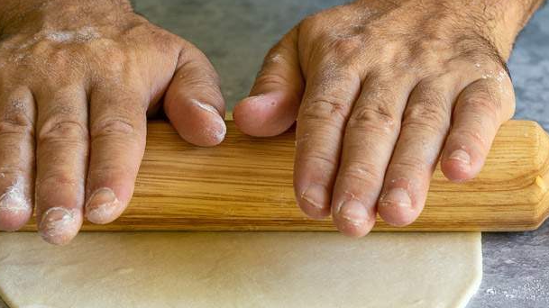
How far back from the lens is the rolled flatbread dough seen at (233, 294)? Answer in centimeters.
Roughly 86.9 cm from the viewpoint.
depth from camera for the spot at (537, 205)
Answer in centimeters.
Approximately 89.4 cm.
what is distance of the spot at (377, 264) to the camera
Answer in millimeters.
Roughly 890 mm.
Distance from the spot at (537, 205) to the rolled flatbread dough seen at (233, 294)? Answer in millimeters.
I'd say 166 mm.
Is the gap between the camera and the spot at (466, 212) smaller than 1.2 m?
Yep.
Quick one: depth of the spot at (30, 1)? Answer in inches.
I'd estimate 38.4 in.
